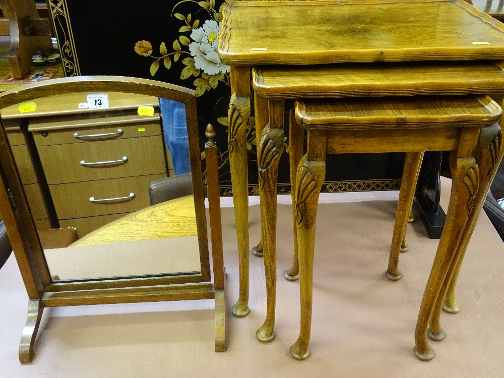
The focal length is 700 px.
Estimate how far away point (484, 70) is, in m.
1.02
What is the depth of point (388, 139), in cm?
98.4
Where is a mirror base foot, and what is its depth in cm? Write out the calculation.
Location: (30, 331)
Endpoints: (23, 363), (37, 299)
Apparent span = √((37 - 23)² + (363 - 299)²) = 66 px
Real span ≈ 11.0 cm
Distance from the camera = focal length × real span / apparent span = 700 × 11.0 / 66 = 116.7 cm
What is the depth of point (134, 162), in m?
1.14
